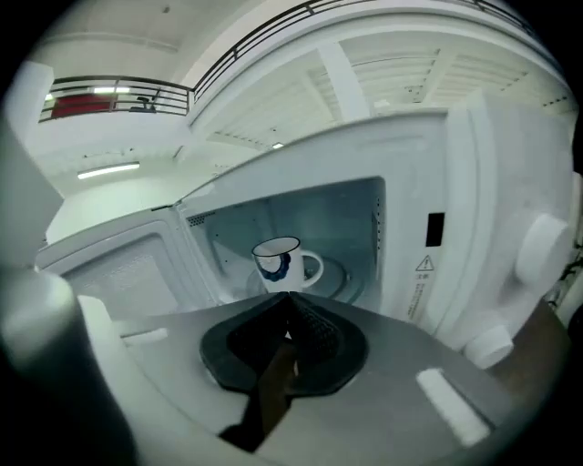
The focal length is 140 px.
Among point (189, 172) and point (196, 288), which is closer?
point (196, 288)

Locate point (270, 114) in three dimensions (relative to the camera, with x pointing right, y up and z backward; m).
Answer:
(-0.377, 2.082, -2.019)

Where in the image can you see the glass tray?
(343, 279)

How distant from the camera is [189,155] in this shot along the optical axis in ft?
7.71

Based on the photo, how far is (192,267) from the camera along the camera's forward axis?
0.662ft

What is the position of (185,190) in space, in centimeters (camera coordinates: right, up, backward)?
(-253.5, 96.7, -277.4)

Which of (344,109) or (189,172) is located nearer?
(344,109)

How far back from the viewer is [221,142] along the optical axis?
7.622ft

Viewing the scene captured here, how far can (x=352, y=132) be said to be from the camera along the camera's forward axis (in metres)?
0.06

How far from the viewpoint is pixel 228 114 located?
1469 millimetres

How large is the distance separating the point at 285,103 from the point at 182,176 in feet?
9.13

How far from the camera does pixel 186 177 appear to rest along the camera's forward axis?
2779 mm

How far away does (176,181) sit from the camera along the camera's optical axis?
256.3cm

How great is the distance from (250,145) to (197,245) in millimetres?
3569

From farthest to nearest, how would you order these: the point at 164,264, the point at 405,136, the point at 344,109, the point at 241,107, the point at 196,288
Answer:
the point at 241,107 > the point at 344,109 > the point at 196,288 > the point at 164,264 > the point at 405,136

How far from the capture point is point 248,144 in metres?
2.92

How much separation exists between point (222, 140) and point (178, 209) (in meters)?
3.04

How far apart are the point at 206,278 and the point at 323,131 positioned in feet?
0.88
